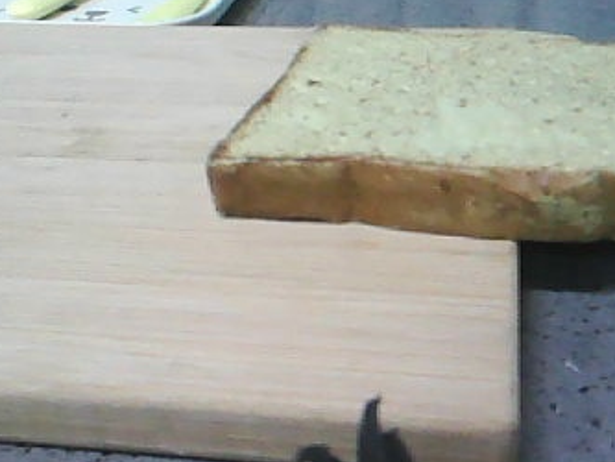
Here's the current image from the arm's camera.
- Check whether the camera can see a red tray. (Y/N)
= N
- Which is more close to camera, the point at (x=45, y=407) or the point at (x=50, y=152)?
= point at (x=45, y=407)
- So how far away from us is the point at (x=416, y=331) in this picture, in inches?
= 8.2
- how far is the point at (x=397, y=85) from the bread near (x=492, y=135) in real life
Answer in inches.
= 1.8
